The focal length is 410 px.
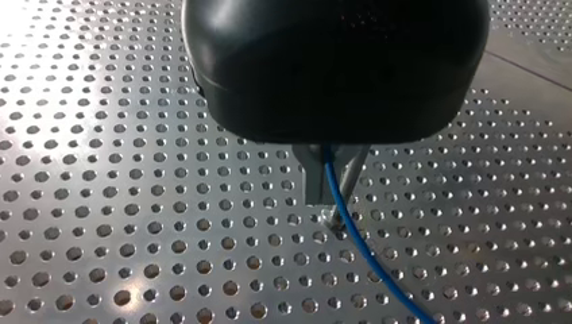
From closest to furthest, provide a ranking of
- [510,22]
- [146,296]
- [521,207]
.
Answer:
1. [146,296]
2. [521,207]
3. [510,22]

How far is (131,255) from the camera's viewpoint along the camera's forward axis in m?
0.23

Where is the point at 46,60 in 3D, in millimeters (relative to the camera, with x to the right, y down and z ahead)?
(-196, -92, 331)

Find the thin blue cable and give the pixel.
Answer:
(368, 258)

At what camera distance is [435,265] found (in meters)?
0.25

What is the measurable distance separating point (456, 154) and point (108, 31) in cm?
31.4

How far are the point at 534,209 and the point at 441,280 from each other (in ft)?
0.33

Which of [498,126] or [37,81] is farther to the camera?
[498,126]

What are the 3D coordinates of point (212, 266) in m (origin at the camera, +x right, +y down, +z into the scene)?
(-0.045, 0.053, 0.236)

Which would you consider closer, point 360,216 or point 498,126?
point 360,216

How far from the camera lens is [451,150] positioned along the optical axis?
1.055ft

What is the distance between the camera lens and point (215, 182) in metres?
0.27

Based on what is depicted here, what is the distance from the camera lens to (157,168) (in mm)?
276

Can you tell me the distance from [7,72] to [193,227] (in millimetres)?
205

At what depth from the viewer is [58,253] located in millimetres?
229

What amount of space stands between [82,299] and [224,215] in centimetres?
8.9

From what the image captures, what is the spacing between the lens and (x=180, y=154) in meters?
0.29

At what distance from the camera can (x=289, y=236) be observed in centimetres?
25.4
